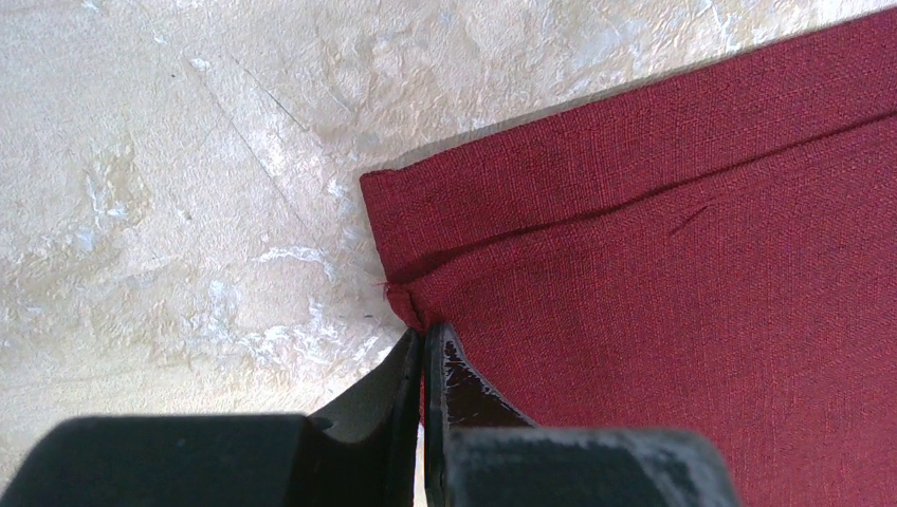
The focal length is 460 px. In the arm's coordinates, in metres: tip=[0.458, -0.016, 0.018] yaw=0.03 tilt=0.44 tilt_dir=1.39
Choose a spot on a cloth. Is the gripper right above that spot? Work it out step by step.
Cloth: at (645, 242)
Spot straight below the gripper: (431, 332)
Gap right in the picture ≈ 0.068 m
Gap up in the picture ≈ 0.030 m
Picture right, in the arm's axes = (cos(yaw), sin(yaw)) = (cos(0.03), sin(0.03)) = (1.000, 0.030)
Picture up, in the arm's axes = (-sin(yaw), cos(yaw)) = (-0.030, 1.000)
Move = gap right * picture right + gap up * picture up = 0.068 * (1.000, 0.030) + 0.030 * (-0.030, 1.000) = (0.067, 0.032) m
Goal = tip + move = (0.458, -0.016) + (0.067, 0.032) = (0.525, 0.016) m
Distance to move = sqrt(0.067^2 + 0.032^2) = 0.074 m
Lined up (within 0.02 m)? 0.074 >= 0.02, so no
